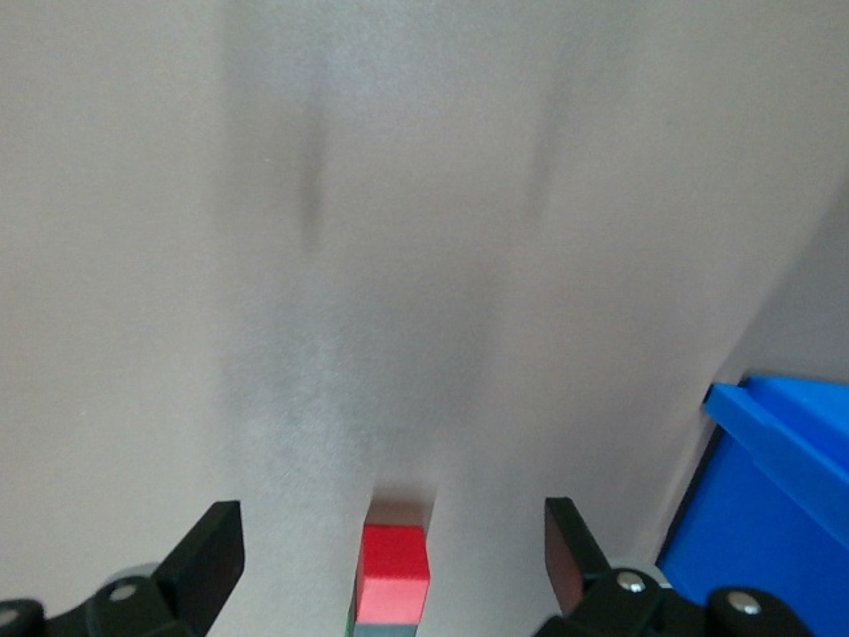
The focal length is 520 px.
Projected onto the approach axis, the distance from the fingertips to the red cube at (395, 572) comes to 9.2 cm.
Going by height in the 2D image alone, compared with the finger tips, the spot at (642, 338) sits higher.
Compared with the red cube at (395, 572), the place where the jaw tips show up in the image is higher.
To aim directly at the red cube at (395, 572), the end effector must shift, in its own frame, down.
